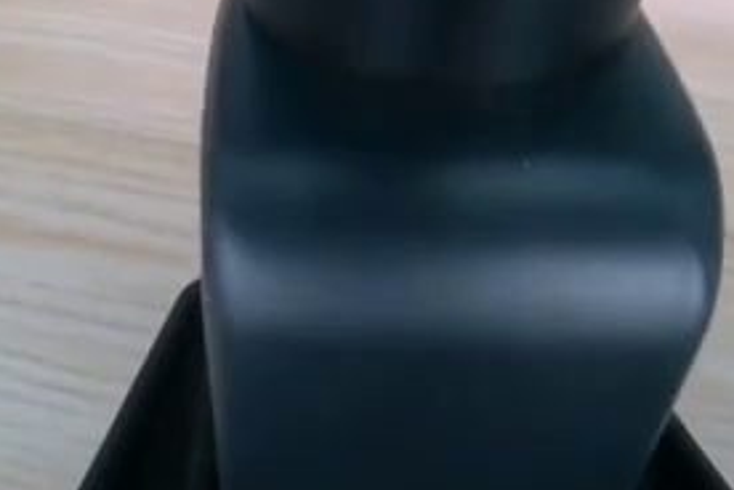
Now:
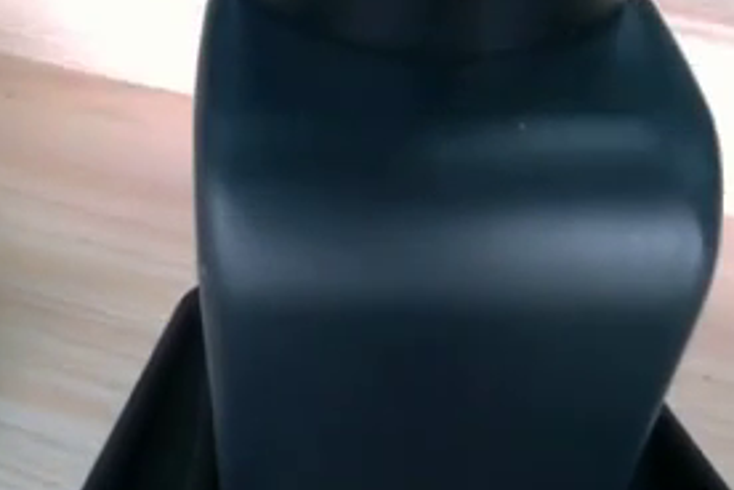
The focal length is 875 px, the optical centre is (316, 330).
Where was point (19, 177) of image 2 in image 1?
out of view
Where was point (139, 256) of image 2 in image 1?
out of view
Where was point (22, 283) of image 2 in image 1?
out of view
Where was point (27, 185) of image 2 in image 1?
out of view
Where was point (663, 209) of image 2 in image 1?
on the gripper
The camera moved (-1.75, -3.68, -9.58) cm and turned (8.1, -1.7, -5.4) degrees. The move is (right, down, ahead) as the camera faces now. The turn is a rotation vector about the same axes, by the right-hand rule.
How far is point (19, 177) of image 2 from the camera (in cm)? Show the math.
Same point in image 1: out of view, so can't triangulate
Depth by eye: about 45.3 cm
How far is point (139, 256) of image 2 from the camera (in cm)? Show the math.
Same point in image 1: out of view, so can't triangulate
Depth by eye: about 40.3 cm
